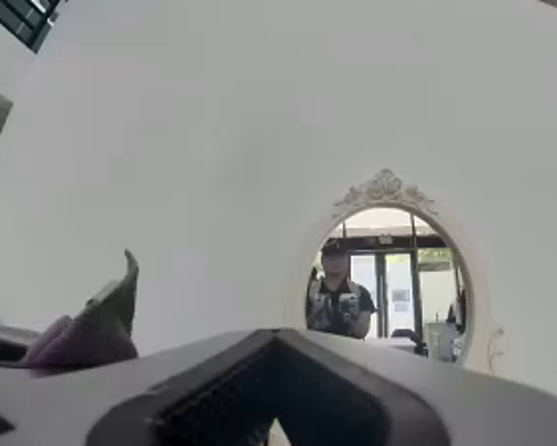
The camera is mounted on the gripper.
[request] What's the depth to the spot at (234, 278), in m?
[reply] about 0.862 m
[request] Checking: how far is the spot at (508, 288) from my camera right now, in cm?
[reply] about 68.9 cm
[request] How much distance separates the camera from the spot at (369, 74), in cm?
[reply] about 93.4 cm
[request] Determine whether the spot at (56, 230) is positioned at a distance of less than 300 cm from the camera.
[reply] yep
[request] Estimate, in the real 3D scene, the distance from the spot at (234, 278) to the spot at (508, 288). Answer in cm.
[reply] about 75.5 cm
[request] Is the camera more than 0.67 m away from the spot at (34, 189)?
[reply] yep
